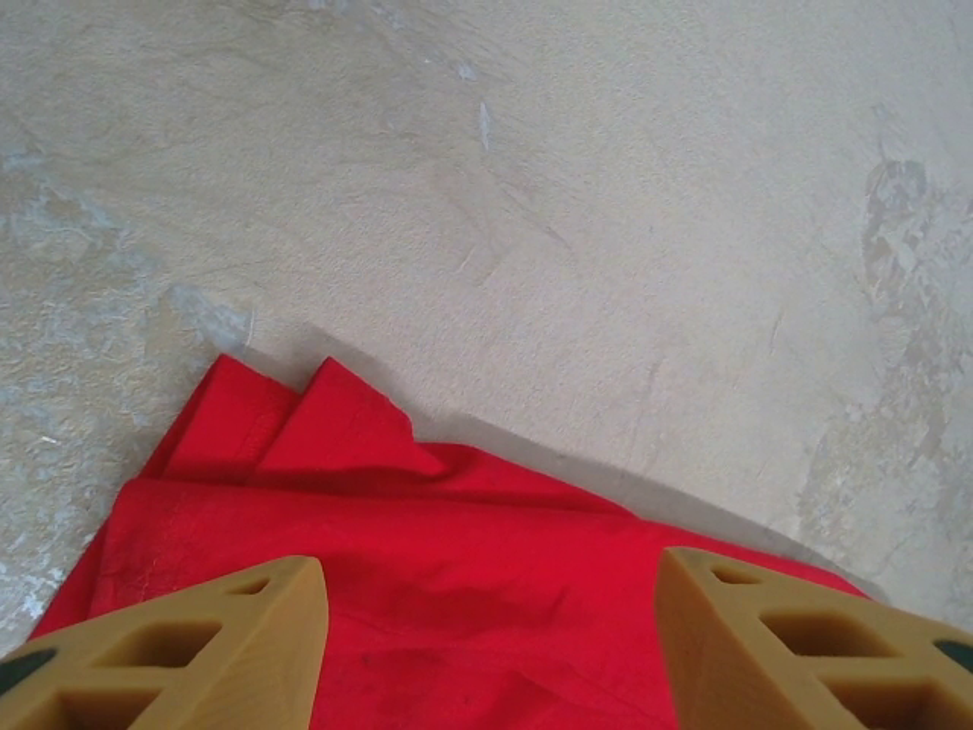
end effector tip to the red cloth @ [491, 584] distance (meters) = 0.10
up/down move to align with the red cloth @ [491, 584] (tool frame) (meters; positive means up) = -0.07
